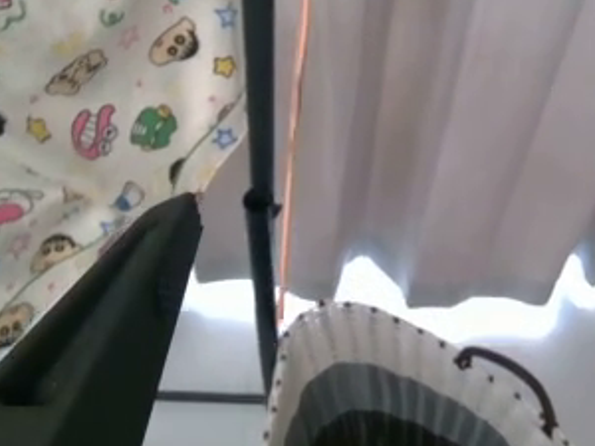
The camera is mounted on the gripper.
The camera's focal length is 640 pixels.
distance from camera to the spot at column 387, row 88 ... 102.5 centimeters
the spot at column 42, row 155 depth ... 59.2 centimeters
nearer of the spot at column 213, row 92 and the spot at column 381, row 419 ... The spot at column 213, row 92
estimated 3D distance, the spot at column 387, row 88 to the spot at column 502, row 4 ... 24.4 centimeters
